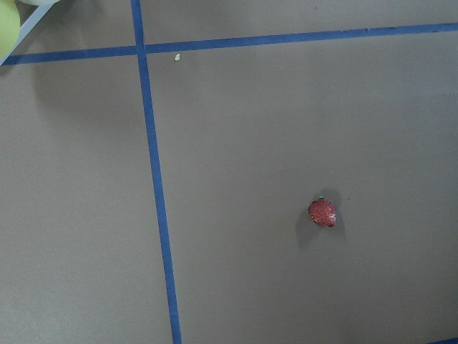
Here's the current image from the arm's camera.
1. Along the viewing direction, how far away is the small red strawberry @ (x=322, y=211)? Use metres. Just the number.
0.369
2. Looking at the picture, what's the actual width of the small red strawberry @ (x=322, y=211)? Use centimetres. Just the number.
2.9
